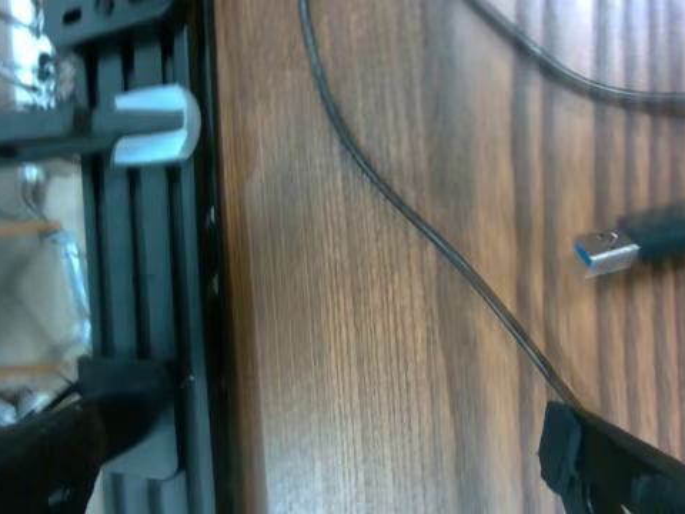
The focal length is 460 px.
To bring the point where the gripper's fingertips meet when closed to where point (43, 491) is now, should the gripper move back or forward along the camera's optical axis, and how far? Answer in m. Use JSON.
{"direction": "back", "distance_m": 0.021}

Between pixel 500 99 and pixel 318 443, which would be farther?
pixel 318 443

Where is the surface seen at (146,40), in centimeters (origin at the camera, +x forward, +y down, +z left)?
(17.6, -8.4, 7.6)

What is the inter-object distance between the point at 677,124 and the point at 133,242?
0.623ft

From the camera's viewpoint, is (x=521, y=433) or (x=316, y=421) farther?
(x=316, y=421)

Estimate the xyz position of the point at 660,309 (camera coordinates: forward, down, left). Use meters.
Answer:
(0.136, 0.015, -0.092)

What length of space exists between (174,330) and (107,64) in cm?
11.0

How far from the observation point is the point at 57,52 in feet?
0.602

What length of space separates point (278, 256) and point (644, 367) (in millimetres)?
125

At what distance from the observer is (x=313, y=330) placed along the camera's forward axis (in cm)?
17.5

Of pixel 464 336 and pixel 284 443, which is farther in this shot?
pixel 284 443

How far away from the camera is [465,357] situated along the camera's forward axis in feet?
0.509

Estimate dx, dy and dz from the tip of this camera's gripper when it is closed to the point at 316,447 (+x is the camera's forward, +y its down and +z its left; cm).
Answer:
(8.0, 3.8, 0.7)

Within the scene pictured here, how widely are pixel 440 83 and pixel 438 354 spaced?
92mm

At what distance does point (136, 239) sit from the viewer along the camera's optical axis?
0.185 metres

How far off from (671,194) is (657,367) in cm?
5.0

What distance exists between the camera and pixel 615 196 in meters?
0.139

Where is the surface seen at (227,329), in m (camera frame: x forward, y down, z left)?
(0.185, 0.029, 0.046)

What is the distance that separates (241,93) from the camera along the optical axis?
0.184 meters

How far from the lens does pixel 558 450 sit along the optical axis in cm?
9.2

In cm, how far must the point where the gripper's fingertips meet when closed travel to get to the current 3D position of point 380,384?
7.4

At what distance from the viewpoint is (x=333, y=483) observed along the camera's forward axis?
0.566 ft

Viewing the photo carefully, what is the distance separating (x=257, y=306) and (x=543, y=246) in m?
0.106

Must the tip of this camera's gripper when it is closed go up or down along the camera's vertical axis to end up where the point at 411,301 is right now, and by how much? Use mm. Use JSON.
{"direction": "up", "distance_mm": 19}

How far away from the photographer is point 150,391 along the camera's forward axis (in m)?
0.174
